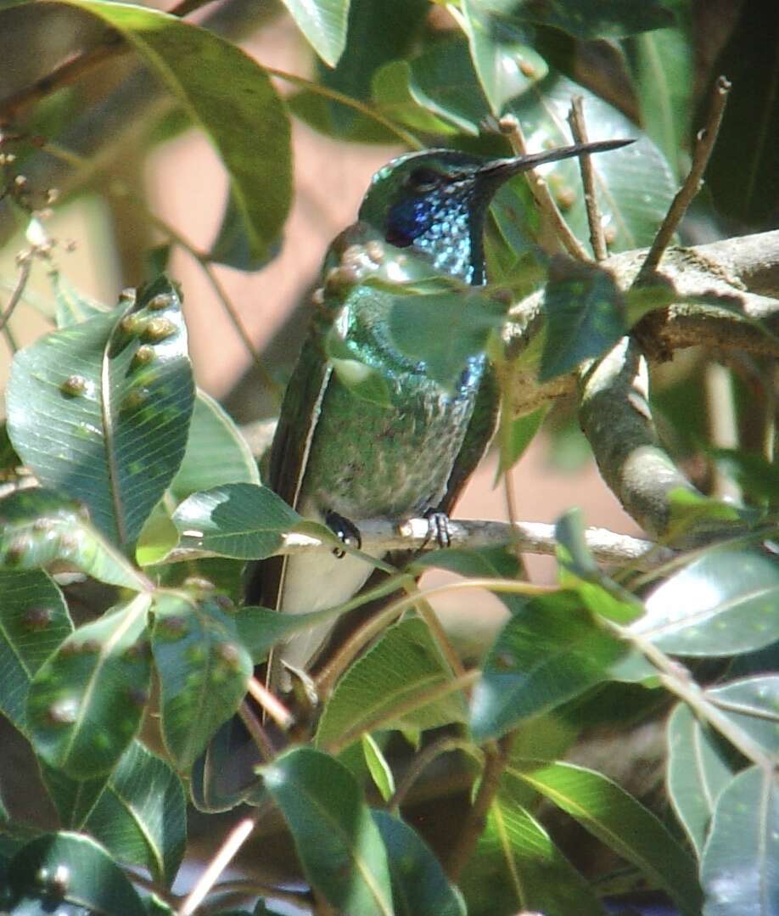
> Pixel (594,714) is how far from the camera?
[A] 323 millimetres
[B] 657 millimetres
[A]
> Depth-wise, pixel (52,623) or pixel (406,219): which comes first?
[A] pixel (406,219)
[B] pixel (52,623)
[B]
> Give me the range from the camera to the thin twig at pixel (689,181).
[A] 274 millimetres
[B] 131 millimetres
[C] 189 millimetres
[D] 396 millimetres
[A]
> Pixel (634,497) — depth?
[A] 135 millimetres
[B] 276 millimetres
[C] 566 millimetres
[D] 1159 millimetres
[B]
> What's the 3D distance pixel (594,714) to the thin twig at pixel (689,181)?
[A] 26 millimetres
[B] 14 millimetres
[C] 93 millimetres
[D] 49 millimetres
[C]
